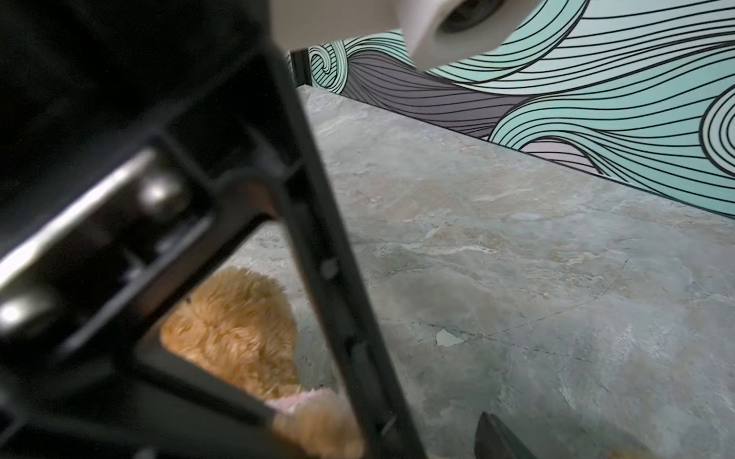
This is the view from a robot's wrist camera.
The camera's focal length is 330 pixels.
- Next, the distance between point (435,168) and point (498,221). Report lengths in cm.
= 12.3
- Using depth, how far is point (400,0) from point (396,71), in cm?
= 56.8
- Which is nearer in depth, point (498,221) or point (559,307)?
= point (559,307)
- What's the range from the camera to point (400,0), in cm?
= 8.3
- How long would a straight line from point (681,425) to point (344,142) be, in cm?
= 45.9
